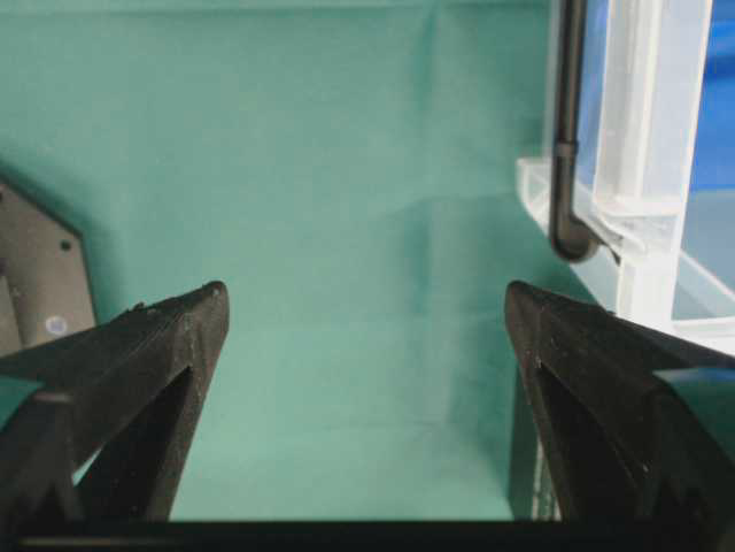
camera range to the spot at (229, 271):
403 mm.
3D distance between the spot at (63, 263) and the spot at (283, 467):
183 mm.
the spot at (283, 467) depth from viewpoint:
456 mm.
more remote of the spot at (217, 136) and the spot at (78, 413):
The spot at (217, 136).
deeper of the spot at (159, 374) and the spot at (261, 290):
The spot at (261, 290).
